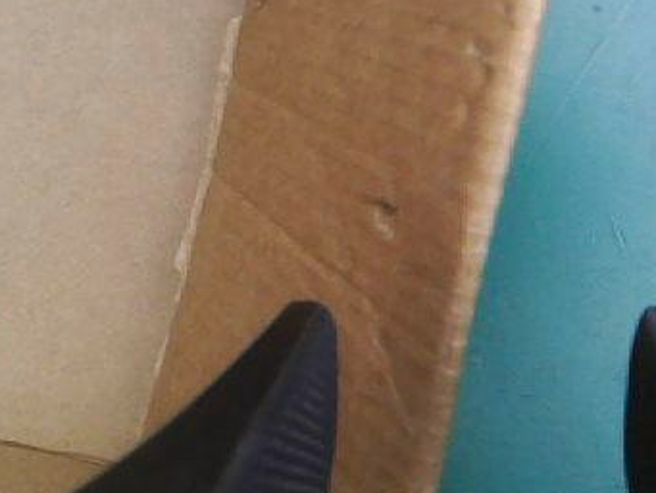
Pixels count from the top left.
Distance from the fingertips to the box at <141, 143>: 13.9 centimetres.
